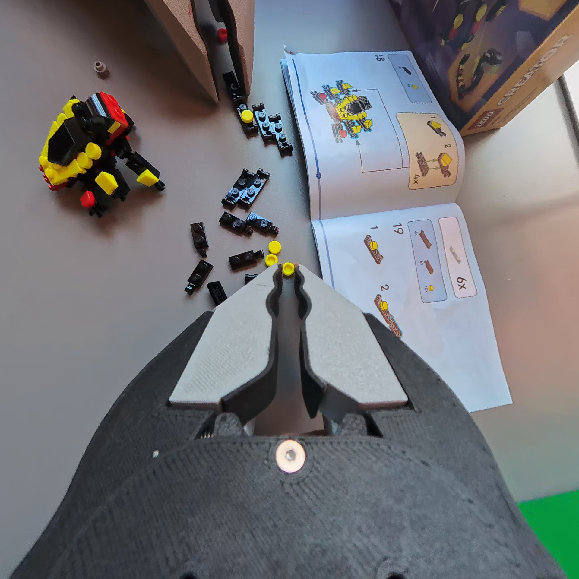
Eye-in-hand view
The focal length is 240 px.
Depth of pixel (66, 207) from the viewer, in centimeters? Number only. 15
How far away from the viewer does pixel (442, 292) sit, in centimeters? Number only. 16
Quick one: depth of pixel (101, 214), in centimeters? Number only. 14
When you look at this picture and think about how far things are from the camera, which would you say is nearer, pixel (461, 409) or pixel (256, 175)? pixel (461, 409)
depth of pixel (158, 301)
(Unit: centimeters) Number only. 15
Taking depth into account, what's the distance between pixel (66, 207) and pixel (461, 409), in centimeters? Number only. 22
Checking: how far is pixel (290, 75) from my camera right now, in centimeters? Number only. 16
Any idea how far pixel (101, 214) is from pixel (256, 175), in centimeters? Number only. 10
